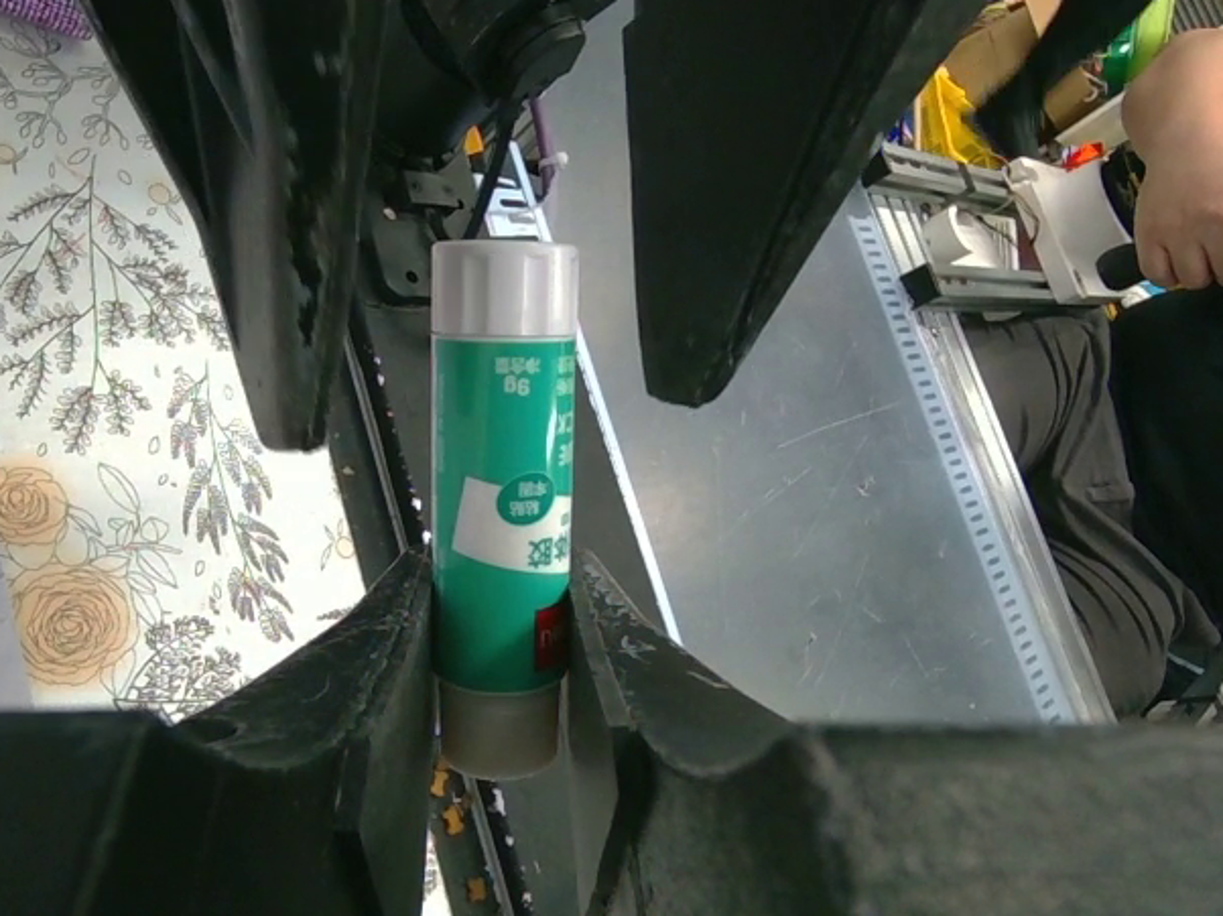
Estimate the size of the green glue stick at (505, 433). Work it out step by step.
True size ≈ 7.2 cm
Opposite edges: (505, 242), (505, 778)
Size in the image = 778 - 242 = 536 px
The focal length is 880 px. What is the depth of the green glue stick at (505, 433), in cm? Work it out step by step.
Distance from the camera = focal length × true size / size in the image = 880 × 7.2 / 536 = 11.8 cm
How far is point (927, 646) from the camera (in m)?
0.567
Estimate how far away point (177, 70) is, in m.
0.098
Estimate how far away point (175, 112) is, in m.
0.099
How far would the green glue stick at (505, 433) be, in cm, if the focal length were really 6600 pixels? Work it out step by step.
Distance from the camera = focal length × true size / size in the image = 6600 × 7.2 / 536 = 88.7 cm
